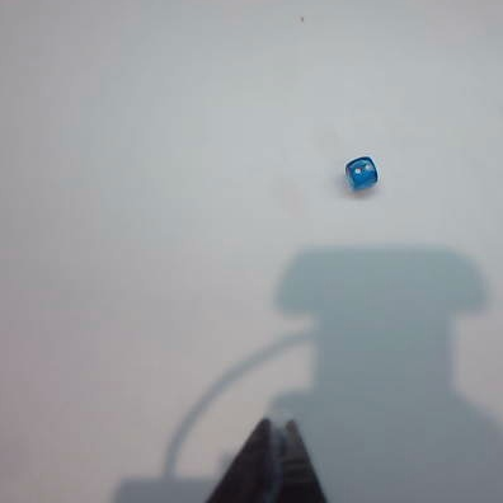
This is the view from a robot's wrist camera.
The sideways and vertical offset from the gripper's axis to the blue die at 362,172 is 1.9 centimetres right and 4.1 centimetres down.
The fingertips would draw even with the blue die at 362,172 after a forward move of 16.0 centimetres.
